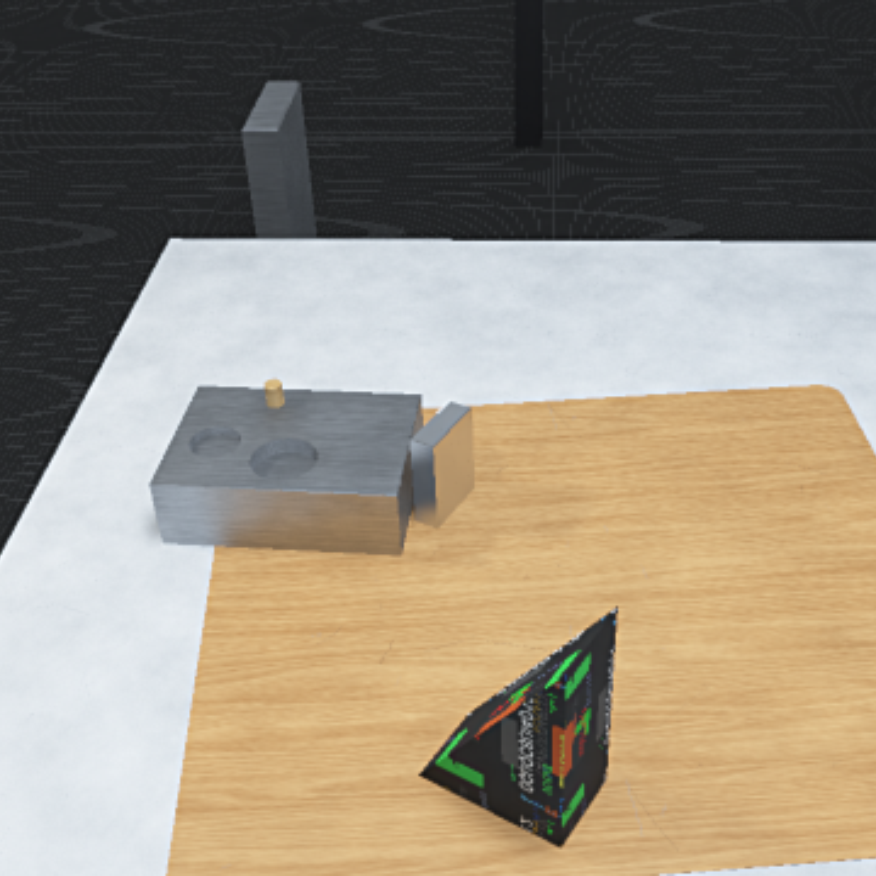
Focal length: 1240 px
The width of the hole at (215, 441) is 3.4 centimetres.
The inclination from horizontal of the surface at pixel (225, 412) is 0°.
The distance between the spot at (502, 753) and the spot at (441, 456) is 23.6 centimetres.
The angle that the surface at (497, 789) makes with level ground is 90°.
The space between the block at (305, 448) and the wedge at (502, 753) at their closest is 13.8 centimetres.
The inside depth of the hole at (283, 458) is 1.1 centimetres.
